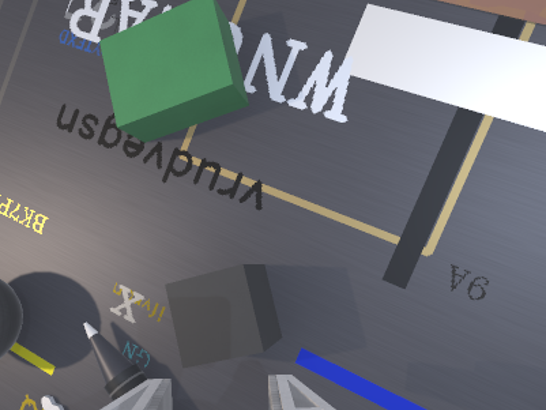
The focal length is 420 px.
the block at (x=173, y=70) vs the cube at (x=223, y=315) depth delta	30 mm
distance from camera to the spot at (x=278, y=123)	199 mm
the spot at (x=8, y=395) camera depth	212 mm
far object the spot at (x=384, y=377) vs the spot at (x=236, y=61)	the spot at (x=236, y=61)
the spot at (x=161, y=350) camera distance	196 mm
the spot at (x=100, y=210) distance to camera	214 mm
